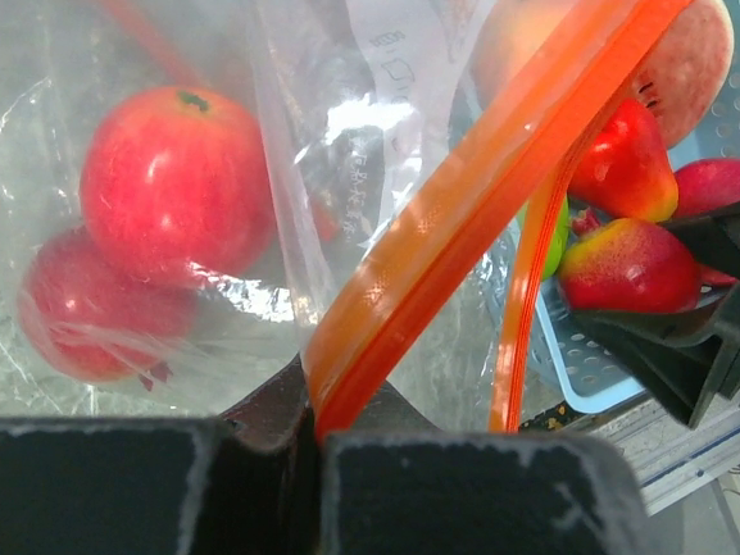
The surface at (85, 23) is how far from the surface at (566, 523)?
Options: 179 millimeters | 322 millimeters
-> 322 millimeters
Which one is farther, camera-wise: the surface at (189, 367) or the surface at (350, 326)?
Options: the surface at (189, 367) | the surface at (350, 326)
-> the surface at (189, 367)
Find the depth of the surface at (28, 173).
Options: 175 millimeters | 263 millimeters
-> 263 millimeters
At what distance from the camera does the surface at (566, 523) appear?
Options: 32 millimeters | 17 millimeters
-> 32 millimeters
What depth would a depth sensor at the camera report for the surface at (85, 23)?
Options: 263 millimeters | 888 millimeters | 483 millimeters
-> 263 millimeters
